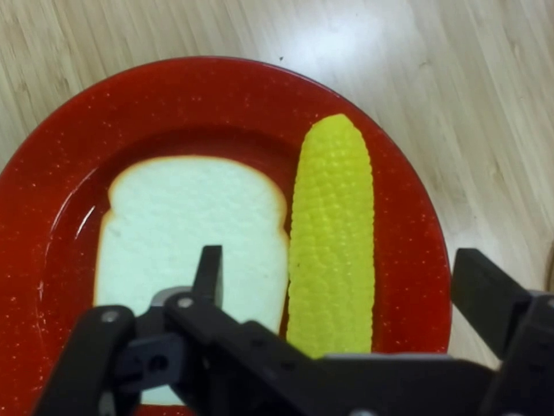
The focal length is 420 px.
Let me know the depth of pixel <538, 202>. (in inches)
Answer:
9.5 in
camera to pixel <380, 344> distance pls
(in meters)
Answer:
0.223 m
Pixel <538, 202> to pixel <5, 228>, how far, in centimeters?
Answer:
28.9 cm
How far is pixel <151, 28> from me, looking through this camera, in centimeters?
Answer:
23.8 cm
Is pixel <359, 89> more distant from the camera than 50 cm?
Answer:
no
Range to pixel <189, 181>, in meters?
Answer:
0.207 m
